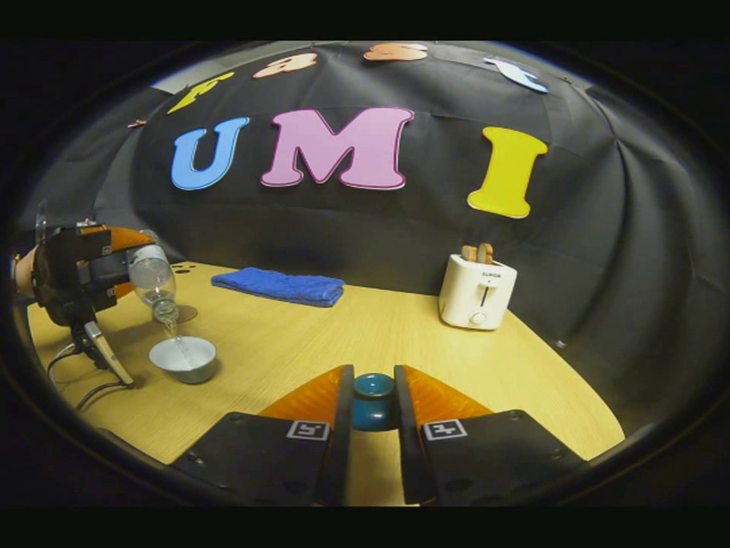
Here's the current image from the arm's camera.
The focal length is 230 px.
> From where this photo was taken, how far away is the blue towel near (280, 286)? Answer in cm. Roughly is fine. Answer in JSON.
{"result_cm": 52}
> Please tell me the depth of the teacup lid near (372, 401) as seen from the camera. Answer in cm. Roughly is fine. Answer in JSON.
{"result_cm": 11}
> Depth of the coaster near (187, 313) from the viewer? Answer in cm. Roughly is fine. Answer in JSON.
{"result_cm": 34}
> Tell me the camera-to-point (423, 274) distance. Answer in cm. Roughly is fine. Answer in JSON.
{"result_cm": 59}
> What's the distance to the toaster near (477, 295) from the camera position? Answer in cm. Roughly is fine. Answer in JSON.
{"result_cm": 38}
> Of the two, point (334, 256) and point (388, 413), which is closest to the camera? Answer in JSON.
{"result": "point (388, 413)"}
